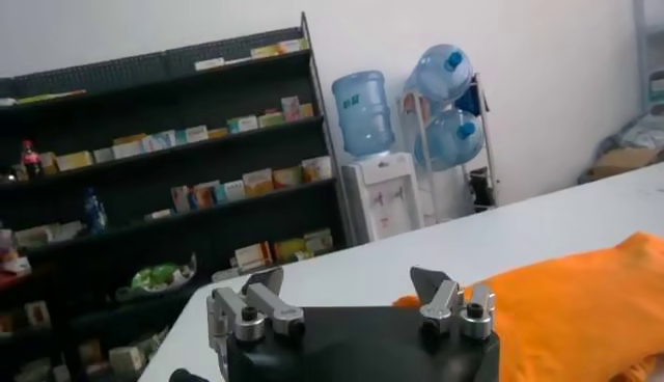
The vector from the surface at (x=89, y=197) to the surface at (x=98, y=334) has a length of 0.77 metres.
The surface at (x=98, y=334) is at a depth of 1.79 metres.
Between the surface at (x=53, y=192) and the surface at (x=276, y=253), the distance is 1.18 metres.
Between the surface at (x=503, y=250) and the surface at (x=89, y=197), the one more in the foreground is the surface at (x=503, y=250).
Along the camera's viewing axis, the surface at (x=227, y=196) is 1.77 metres out.
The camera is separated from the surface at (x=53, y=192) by 1.72 metres.
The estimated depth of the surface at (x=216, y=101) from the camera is 1.79 metres.
